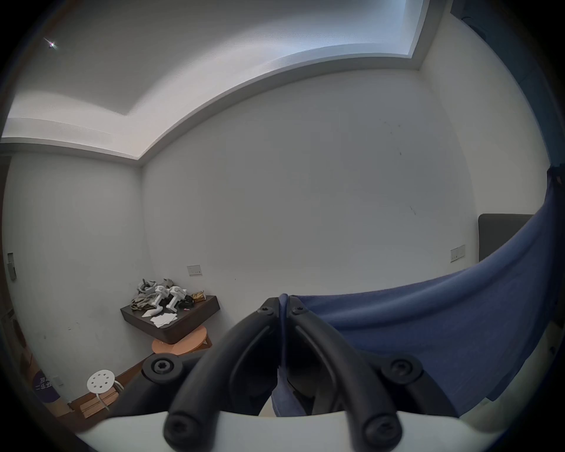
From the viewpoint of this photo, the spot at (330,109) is 98 centimeters away.
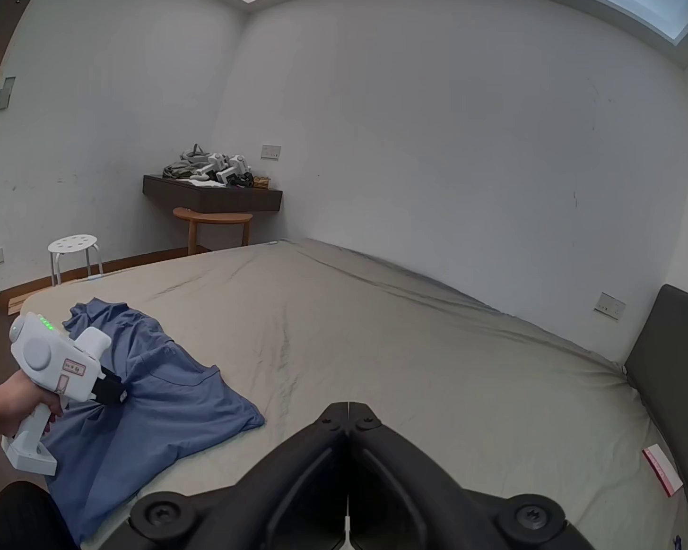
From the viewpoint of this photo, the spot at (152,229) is 181 centimeters away.
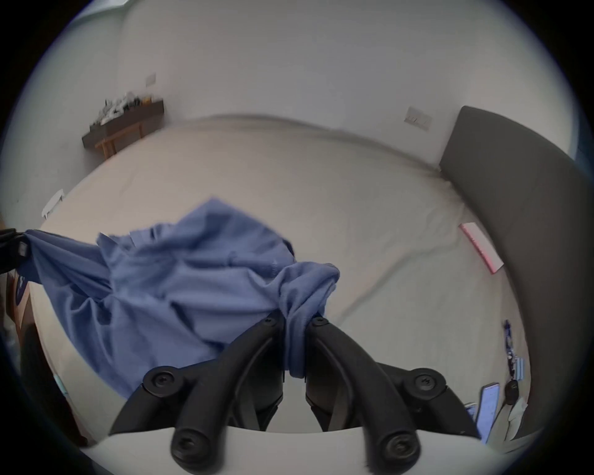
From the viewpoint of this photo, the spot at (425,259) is 31 centimeters away.
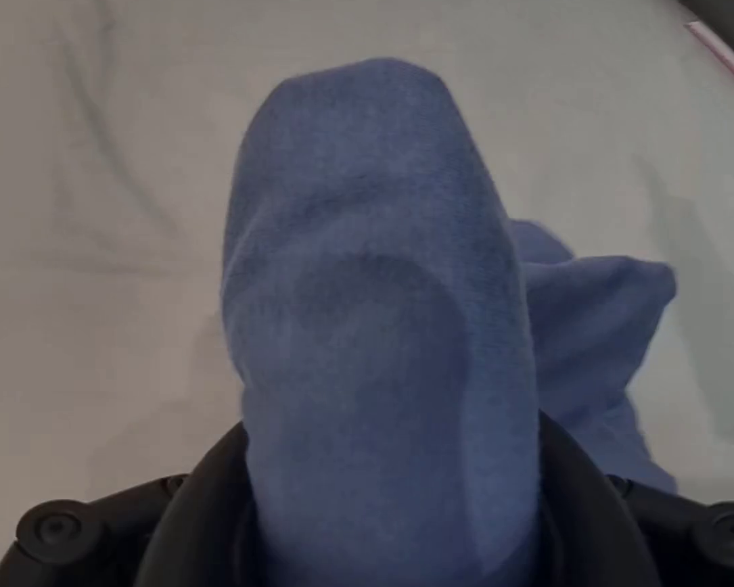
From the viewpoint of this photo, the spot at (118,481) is 14 centimeters away.
